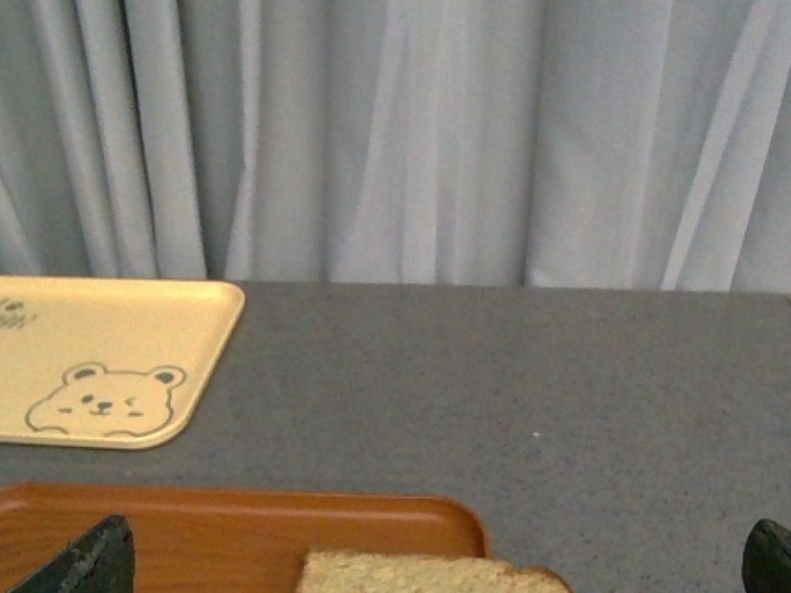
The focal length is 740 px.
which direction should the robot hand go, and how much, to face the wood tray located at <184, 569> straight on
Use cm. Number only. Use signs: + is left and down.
11.7, 23.0
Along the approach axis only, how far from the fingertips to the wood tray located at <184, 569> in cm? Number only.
22.3
